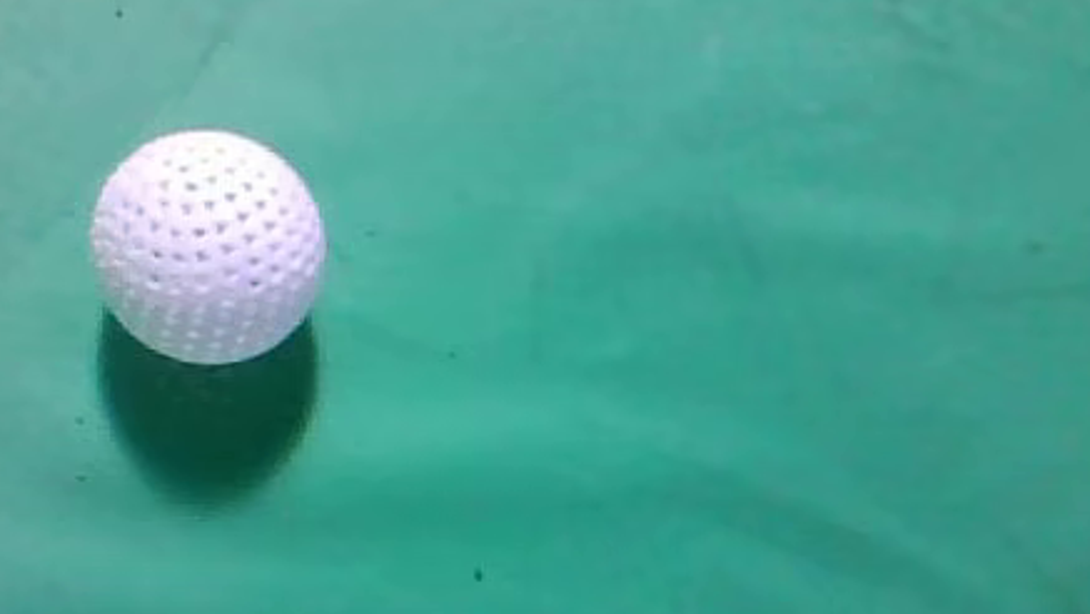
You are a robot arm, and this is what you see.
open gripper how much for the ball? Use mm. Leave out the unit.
37
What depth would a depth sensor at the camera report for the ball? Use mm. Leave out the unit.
194
